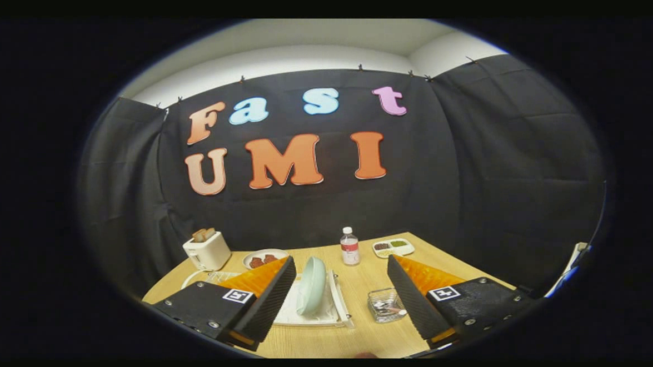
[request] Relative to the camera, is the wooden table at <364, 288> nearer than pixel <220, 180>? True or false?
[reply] true
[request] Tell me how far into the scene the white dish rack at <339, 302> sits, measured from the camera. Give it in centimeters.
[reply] 25.5 centimeters
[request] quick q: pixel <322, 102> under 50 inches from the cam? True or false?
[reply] true
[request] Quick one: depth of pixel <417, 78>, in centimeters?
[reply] 79.7 centimeters
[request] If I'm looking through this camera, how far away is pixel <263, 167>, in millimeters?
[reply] 764 millimeters
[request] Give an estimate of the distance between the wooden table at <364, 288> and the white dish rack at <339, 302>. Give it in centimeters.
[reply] 21.1 centimeters
